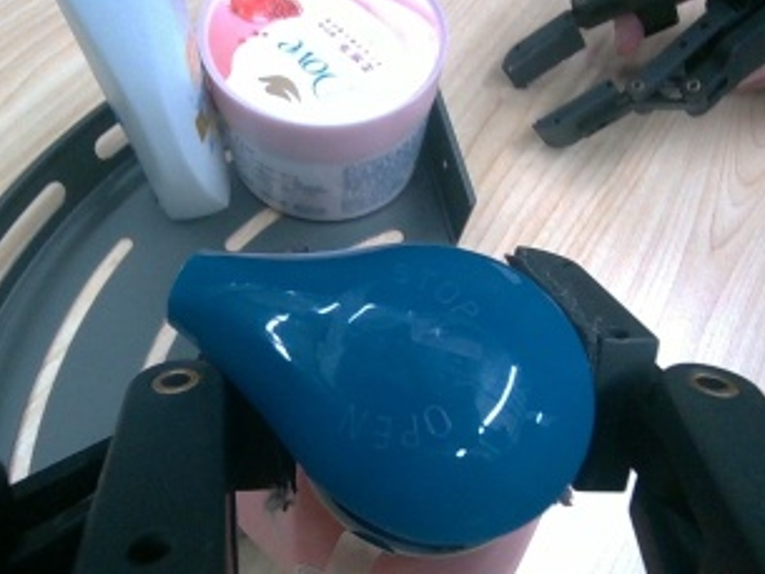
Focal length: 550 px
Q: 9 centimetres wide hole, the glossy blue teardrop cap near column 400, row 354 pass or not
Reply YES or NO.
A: YES
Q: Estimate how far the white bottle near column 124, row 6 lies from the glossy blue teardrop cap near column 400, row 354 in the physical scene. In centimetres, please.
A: Around 12.3 centimetres, point to point.
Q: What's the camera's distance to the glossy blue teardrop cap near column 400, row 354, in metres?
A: It's roughly 0.072 metres from the lens.
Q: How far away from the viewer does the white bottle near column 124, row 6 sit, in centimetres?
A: Approximately 13.9 centimetres.
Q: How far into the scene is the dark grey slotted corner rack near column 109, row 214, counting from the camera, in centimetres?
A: Depth: 25.0 centimetres.
